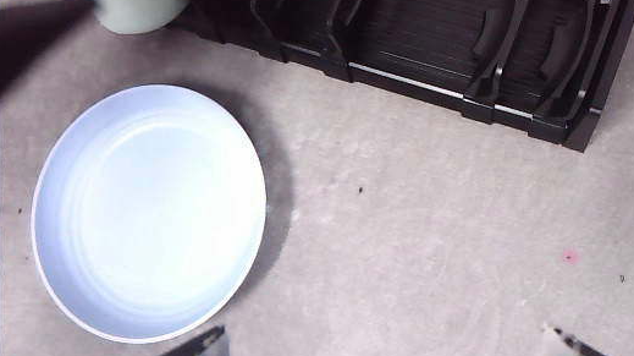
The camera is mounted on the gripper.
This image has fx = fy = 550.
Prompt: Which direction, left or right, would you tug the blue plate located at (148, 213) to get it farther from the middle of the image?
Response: left

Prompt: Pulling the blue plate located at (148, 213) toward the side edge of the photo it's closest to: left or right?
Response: left

